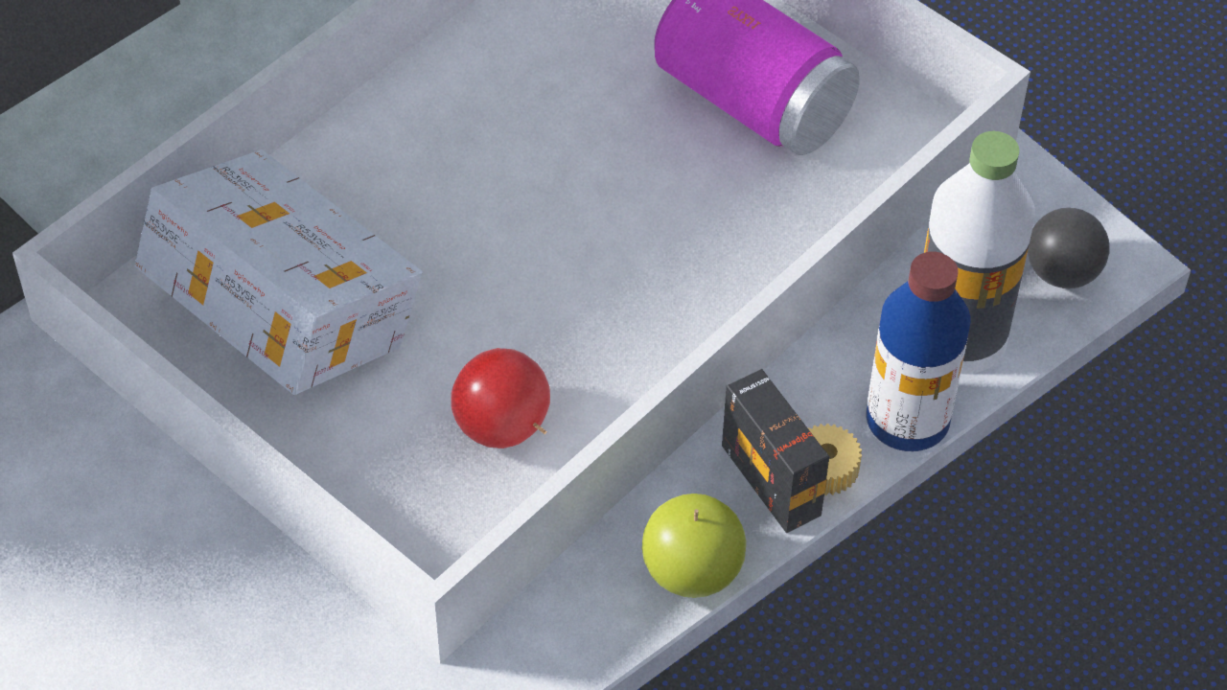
- depth at the ball at (1068, 247): 1.78 metres.
- depth at the point at (1139, 434): 2.87 metres.
- direct distance the point at (1139, 434)–the point at (197, 634): 1.49 metres.
- the box at (277, 269) depth value: 1.69 metres.
- lens-to-bottle at (984, 241) distance: 1.66 metres.
